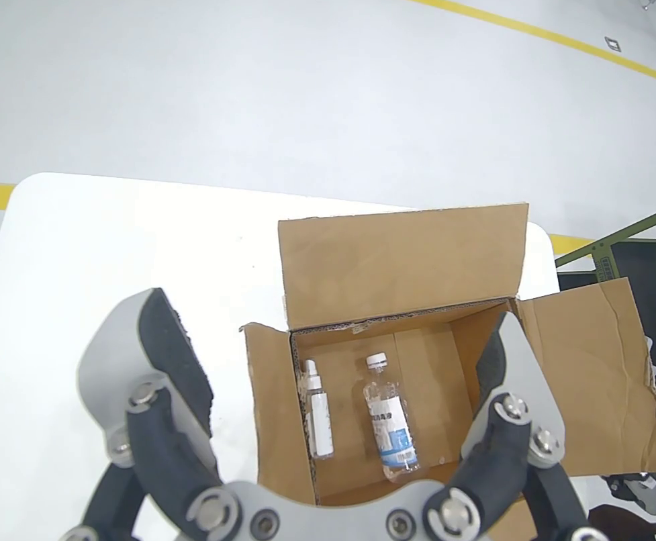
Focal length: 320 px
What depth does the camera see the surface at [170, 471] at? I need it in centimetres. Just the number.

6.6

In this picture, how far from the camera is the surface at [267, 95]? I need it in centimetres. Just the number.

143.8

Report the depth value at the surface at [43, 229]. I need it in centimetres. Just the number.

50.1

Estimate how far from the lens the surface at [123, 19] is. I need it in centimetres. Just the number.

142.8

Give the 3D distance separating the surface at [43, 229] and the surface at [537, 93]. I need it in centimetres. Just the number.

229.6

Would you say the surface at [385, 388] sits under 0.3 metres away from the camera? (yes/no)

No.

